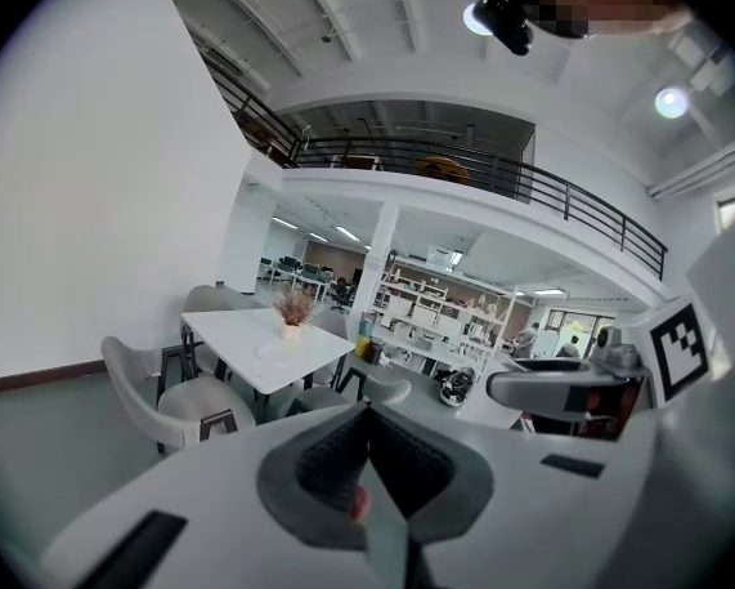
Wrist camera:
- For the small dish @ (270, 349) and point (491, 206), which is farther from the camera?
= point (491, 206)
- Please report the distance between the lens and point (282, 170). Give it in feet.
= 11.1
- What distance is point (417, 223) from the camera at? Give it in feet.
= 12.6
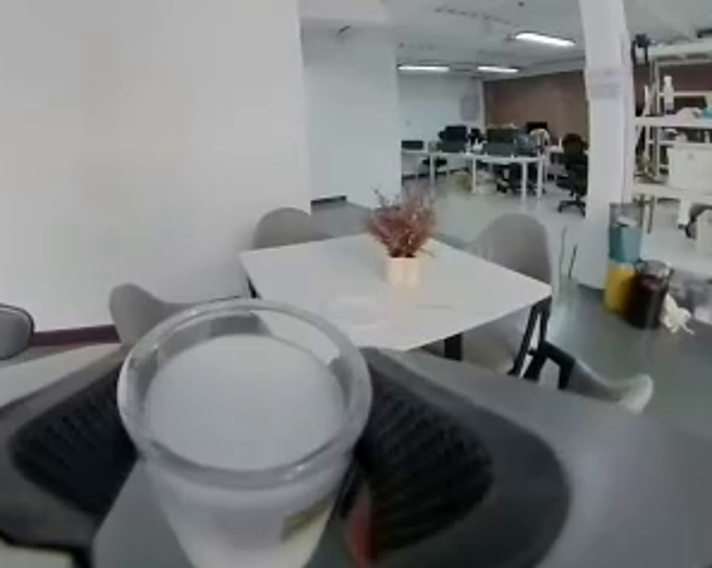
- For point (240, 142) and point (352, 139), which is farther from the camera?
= point (352, 139)
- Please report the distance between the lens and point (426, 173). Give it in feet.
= 21.0
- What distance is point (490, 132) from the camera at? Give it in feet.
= 18.5
